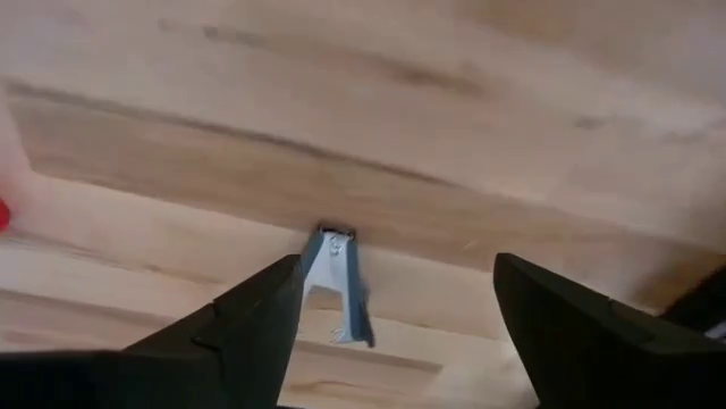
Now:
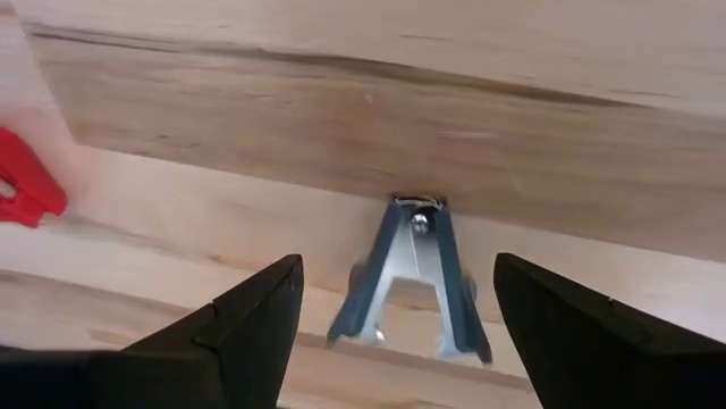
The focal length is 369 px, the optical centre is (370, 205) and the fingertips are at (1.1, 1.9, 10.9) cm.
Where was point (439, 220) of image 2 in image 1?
[349, 247]
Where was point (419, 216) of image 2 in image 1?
[336, 243]
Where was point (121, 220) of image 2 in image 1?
[67, 236]
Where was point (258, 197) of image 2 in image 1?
[199, 223]
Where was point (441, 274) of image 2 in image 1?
[347, 284]
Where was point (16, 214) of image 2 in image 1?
out of view
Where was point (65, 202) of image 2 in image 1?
[9, 217]
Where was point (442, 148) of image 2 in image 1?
[352, 201]
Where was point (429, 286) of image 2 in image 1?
[338, 292]
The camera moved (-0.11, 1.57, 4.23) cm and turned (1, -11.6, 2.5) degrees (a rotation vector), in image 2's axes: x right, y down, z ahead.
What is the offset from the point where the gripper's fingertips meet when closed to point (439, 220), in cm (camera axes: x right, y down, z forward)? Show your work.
Match in image 1: (349, 247)
Lens distortion: small
Without the rotation = (349, 247) rotated by (-1, 11.6, -2.5) degrees = (426, 253)
Shift in y = 253 - 220 = 33 px
Pixels from centre = 253 - 205 = 48 px
Depth = (focal length * move down - pixels from centre * move ahead) / shift = (369 * 1.57 - 48 * 4.23) / 33 = (579.33 - 203.04) / 33 = 376.29 / 33 = 11.4 cm
Right of the camera = (x - centre x) * depth / focal length = (439 - 370) * 11.4 / 369 = 2.1 cm
Down from the camera = (y - centre y) * depth / focal length = (220 - 205) * 11.4 / 369 = 0.5 cm
From the fingertips = (right, down, depth) - fingertips = (2.1, 0.5, 11.4) - (1.1, 1.9, 10.9) = (1.0, -1.4, 0.5) cm
Between the fingers? maybe
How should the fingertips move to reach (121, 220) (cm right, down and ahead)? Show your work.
Match in image 1: (67, 236)
Lens distortion: small
Without the rotation = (67, 236) rotated by (-1, 11.6, -2.5) degrees = (177, 248)
Shift in x = 177 - 121 = 56 px
Pixels from centre = 177 - 370 = -193 px
Depth = (focal length * move right - pixels from centre * move ahead) / shift = (369 * (-0.11) - (-193) * 4.23) / 56 = (-40.59 - (-816.39)) / 56 = 775.8 / 56 = 13.9 cm
Right of the camera = (x - centre x) * depth / focal length = (121 - 370) * 13.9 / 369 = -9.4 cm
Down from the camera = (y - centre y) * depth / focal length = (220 - 205) * 13.9 / 369 = 0.6 cm
From the fingertips = (right, down, depth) - fingertips = (-9.4, 0.6, 13.9) - (1.1, 1.9, 10.9) = (-10.5, -1.3, 3.0) cm
Between the fingers? no
